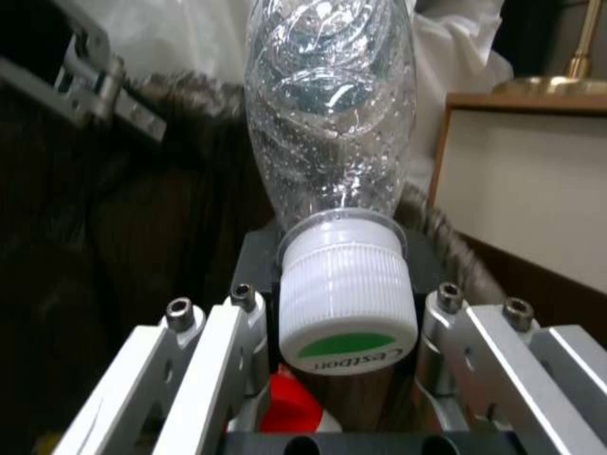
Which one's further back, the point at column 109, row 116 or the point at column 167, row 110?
The point at column 167, row 110
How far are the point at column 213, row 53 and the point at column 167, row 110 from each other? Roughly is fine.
0.11 m
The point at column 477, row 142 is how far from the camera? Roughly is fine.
0.46 m
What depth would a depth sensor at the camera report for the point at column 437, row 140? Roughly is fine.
0.52 m
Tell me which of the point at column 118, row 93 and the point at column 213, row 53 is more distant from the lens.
The point at column 213, row 53
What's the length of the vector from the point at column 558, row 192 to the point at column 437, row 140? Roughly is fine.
0.20 m
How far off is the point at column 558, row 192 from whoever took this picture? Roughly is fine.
0.36 m
